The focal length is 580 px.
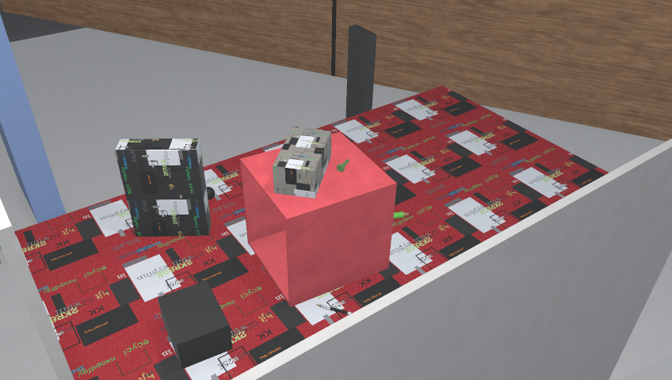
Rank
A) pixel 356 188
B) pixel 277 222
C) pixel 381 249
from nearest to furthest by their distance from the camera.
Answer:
pixel 356 188
pixel 381 249
pixel 277 222

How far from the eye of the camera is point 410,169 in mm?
1870

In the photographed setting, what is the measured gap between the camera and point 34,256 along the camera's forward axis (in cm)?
150.8

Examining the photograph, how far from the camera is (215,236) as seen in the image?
1.587 metres

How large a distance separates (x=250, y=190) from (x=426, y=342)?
0.616 m

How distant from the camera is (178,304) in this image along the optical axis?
1277 mm

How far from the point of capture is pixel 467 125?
2111mm

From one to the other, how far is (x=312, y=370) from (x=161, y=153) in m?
0.761

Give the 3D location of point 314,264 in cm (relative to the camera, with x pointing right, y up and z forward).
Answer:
(-5.1, -17.5, 134.5)

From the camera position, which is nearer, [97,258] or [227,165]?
[97,258]

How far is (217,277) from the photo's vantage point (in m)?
1.460

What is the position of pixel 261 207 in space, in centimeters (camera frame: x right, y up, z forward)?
(-19.7, -4.7, 151.5)

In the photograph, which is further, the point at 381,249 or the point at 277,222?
the point at 277,222

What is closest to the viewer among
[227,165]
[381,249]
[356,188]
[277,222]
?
[356,188]

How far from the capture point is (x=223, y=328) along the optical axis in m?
1.229

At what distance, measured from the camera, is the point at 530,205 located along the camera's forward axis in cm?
172.7

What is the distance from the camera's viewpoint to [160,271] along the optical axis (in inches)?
58.03

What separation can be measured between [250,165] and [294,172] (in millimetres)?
179

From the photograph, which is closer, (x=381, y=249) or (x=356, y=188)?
(x=356, y=188)

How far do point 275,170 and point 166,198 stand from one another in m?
0.403

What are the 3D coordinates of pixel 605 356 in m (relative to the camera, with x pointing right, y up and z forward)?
(0.927, -0.573, 1.981)

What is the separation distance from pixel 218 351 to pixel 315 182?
42.7 centimetres

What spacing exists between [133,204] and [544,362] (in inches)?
46.98
